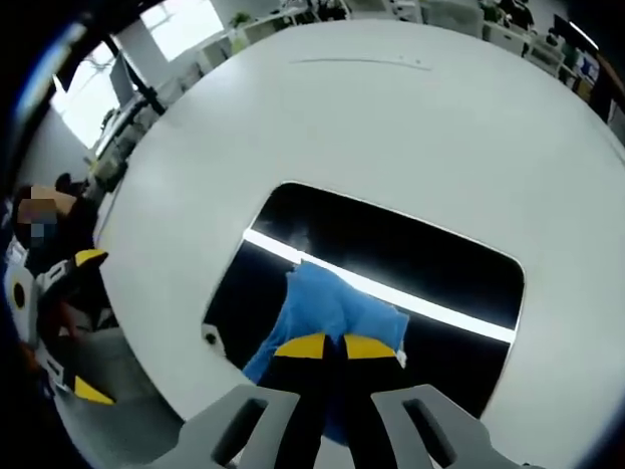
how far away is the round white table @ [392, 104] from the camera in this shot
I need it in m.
about 0.210 m

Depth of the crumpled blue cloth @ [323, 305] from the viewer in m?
about 0.114 m

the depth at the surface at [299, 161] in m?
about 0.203 m

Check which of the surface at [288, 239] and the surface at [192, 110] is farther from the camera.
the surface at [192, 110]

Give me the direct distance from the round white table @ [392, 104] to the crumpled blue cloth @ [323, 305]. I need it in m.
about 0.238 m

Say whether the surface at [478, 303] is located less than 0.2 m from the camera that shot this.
yep

